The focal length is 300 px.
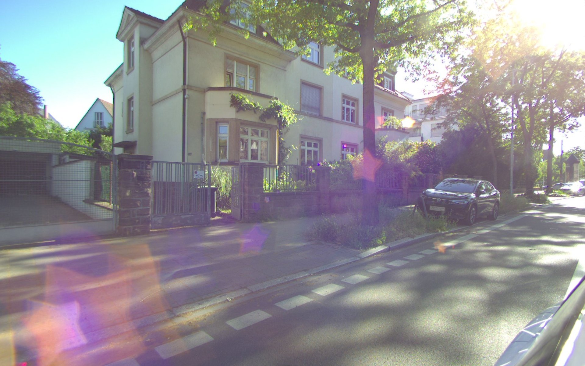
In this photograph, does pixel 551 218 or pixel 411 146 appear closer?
pixel 551 218

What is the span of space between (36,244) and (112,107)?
744 inches

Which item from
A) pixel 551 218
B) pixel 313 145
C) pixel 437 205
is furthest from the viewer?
pixel 313 145

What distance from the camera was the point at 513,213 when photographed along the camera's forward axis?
14306 millimetres

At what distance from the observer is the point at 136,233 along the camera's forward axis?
698 cm

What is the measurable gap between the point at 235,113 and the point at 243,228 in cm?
684

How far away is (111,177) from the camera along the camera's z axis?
8.38 m

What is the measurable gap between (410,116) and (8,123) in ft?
143

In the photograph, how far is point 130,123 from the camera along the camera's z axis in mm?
17364

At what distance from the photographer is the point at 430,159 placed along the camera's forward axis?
23424 mm

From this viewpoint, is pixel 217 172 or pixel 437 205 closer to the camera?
pixel 437 205

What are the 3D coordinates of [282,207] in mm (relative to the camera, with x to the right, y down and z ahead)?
(-192, 919, 10164)

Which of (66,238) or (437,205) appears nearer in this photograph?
(66,238)

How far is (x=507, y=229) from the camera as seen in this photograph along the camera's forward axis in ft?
31.9

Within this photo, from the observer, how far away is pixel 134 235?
6947 mm

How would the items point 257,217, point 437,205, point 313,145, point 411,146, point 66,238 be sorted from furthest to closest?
point 411,146
point 313,145
point 437,205
point 257,217
point 66,238

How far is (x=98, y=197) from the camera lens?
31.1 ft

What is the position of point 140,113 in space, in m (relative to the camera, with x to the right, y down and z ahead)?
(-7.77, -3.33, 15.81)

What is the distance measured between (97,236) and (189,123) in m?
7.31

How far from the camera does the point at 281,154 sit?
16.8 meters

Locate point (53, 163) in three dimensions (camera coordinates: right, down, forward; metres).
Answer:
(-13.88, -0.88, 17.86)

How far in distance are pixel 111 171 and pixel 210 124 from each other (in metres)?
5.56

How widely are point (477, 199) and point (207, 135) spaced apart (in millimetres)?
11006
